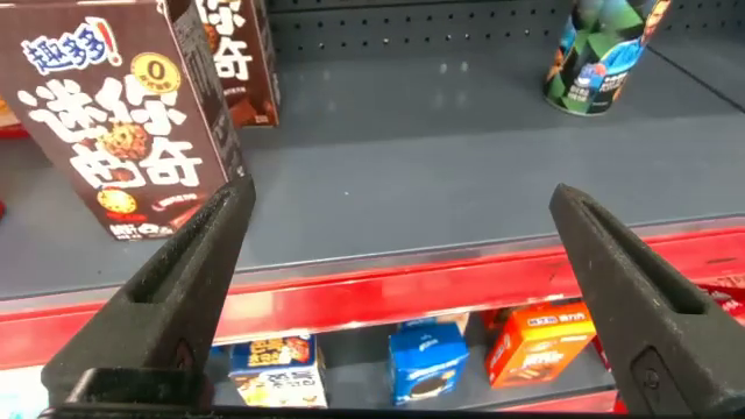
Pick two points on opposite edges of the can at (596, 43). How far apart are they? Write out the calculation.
Actual size ≈ 6.6 cm
Edge pixels: (566, 26), (633, 64)
Size in the image = √((633 - 566)² + (64 - 26)²) = 77 px
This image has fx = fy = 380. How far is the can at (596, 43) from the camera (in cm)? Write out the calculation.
Distance = focal length · actual size / size in the image = 380 · 6.6 / 77 = 32.6 cm
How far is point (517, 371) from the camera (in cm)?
54.4
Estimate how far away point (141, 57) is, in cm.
17.1
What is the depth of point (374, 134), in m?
0.337
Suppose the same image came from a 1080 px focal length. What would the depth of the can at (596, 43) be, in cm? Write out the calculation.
Distance = focal length · actual size / size in the image = 1080 · 6.6 / 77 = 92.6 cm
